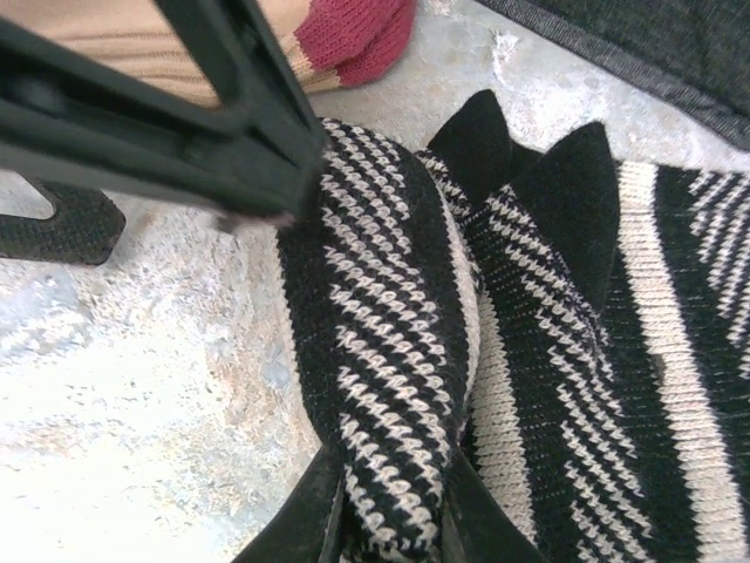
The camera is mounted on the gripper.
the striped sock at column 650, row 282 side relative to gripper (left/right)	Right.
the striped sock at column 650, row 282 offset above or below gripper aim (wrist camera)	0.022 m up.
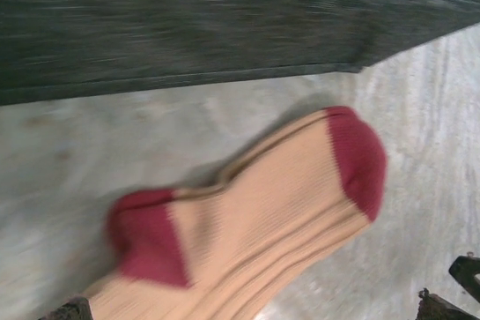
the sock side relative to gripper (left/right)	Left.
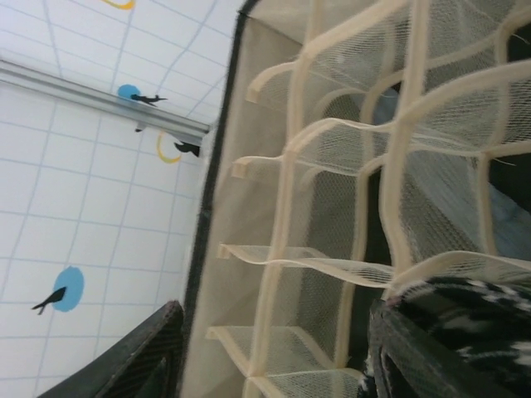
the black-and-white striped sock at column 473, row 319 side relative to gripper (left/right)	Right.
